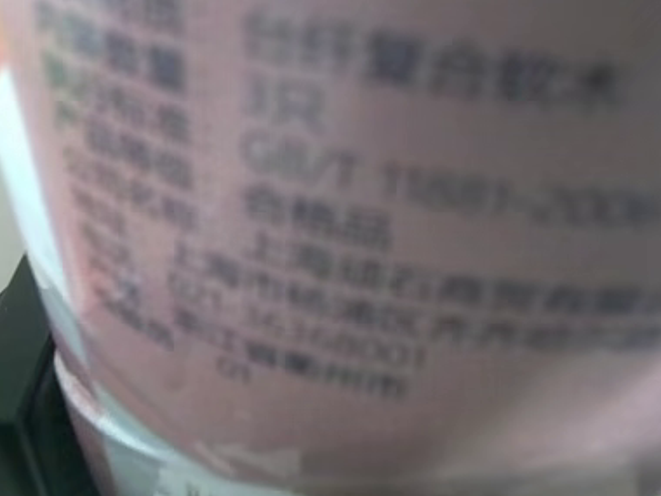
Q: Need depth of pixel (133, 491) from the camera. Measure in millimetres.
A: 62 mm
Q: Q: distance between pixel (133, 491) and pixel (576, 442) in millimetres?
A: 38 mm
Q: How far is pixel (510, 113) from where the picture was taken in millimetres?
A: 40 mm
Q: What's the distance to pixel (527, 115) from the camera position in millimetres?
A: 40 mm
